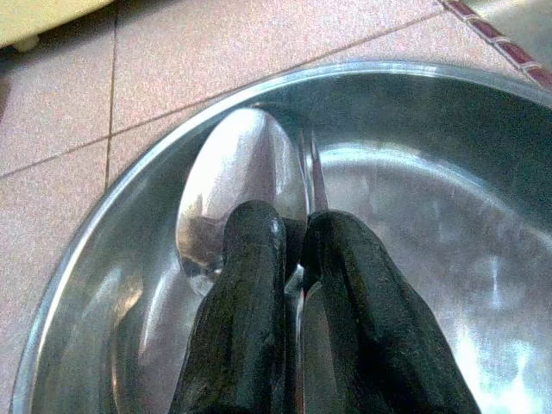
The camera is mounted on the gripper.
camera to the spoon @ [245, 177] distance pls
about 0.119 m
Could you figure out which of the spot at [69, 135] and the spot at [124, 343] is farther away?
the spot at [69, 135]
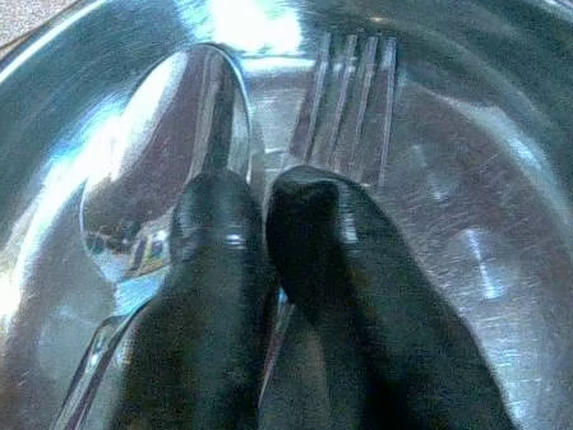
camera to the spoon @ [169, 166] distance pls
about 0.124 m
